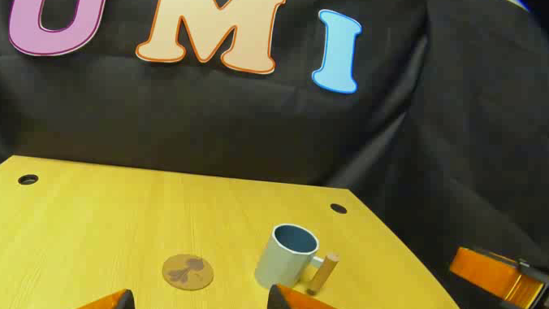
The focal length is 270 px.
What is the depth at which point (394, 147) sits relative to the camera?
0.91 m

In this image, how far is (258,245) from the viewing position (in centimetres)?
47.7

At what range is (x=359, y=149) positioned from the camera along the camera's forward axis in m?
0.86

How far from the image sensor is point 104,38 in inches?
17.27

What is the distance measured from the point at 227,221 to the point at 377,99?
2.128ft

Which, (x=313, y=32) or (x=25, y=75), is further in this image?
(x=313, y=32)

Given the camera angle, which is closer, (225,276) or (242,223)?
(225,276)

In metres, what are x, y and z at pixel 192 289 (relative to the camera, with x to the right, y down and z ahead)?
(-0.109, 0.219, 0.313)

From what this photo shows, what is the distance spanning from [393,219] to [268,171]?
0.53 meters

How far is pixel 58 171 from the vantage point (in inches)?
18.15

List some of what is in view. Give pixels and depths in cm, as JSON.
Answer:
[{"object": "cup", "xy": [286, 256], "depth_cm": 33.5}, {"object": "yellow wooden desktop", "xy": [49, 242], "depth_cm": 26.9}, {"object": "coaster", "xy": [188, 272], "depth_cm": 34.4}]

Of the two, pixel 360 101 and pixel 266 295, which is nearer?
pixel 266 295

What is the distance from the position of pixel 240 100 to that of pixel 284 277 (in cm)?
47.5

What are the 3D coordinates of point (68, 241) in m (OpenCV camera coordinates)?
(-0.320, 0.152, 0.294)

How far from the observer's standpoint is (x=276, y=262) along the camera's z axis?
1.127 feet

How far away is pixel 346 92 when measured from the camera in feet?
2.47

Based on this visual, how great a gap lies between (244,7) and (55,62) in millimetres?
472

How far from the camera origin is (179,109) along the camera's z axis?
590 mm
